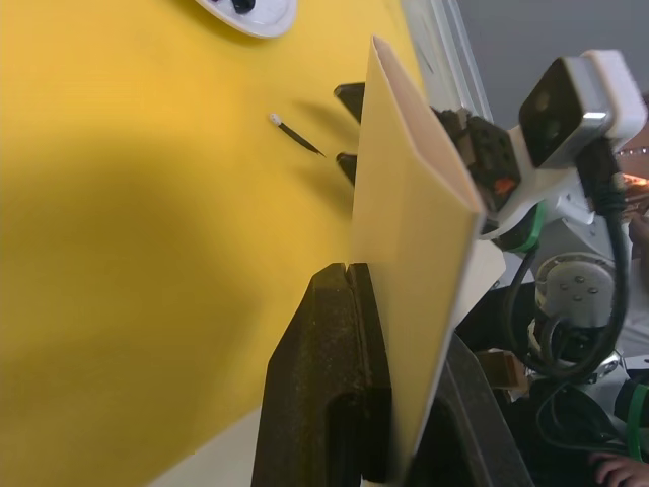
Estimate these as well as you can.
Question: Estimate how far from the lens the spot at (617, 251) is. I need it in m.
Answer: 0.165 m

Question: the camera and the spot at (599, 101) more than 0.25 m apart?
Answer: no

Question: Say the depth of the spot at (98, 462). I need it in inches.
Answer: 3.8 in

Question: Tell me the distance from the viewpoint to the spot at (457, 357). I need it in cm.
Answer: 6.3 cm

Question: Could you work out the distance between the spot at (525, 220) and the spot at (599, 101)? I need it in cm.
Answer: 8.8 cm

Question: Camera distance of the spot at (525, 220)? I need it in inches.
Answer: 9.3 in

